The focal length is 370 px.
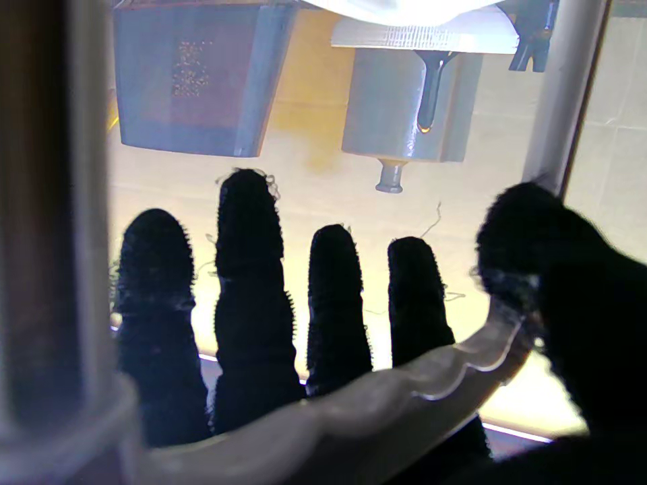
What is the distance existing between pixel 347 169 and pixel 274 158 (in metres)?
0.075

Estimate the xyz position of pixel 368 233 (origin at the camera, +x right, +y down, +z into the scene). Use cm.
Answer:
(4.3, -0.8, 35.7)

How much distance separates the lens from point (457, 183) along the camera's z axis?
334 mm

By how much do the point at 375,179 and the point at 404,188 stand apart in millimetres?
29

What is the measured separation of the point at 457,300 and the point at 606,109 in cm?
19.4

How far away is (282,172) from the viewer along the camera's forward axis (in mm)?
370

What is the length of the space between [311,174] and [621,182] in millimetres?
258

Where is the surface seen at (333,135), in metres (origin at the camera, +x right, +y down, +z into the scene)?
(0.009, -0.101, 0.352)

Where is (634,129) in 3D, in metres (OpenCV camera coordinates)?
(0.243, -0.088, 0.296)

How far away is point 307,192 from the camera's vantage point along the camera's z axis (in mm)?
367

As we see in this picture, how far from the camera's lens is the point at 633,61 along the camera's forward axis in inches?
11.49

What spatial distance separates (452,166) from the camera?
33.4 cm

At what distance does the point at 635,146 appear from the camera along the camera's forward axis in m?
0.297

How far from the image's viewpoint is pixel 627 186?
30.1 cm

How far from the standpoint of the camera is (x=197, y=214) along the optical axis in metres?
0.395

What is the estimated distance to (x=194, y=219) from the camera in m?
0.396

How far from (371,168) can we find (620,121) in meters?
0.198

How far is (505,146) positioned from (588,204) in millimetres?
80
